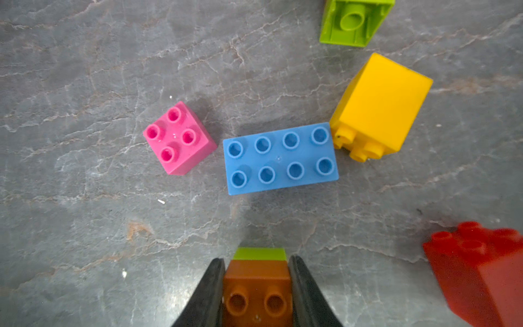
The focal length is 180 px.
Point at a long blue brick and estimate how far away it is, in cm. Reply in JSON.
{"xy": [280, 158], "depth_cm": 10.8}
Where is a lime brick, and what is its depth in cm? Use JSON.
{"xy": [260, 253], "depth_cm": 11.0}
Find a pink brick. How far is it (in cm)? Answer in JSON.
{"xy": [178, 138], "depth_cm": 11.4}
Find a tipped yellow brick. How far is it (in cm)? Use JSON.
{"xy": [379, 108], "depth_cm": 9.3}
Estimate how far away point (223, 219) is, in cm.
12.6
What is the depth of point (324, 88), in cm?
12.7
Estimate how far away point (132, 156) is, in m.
0.136
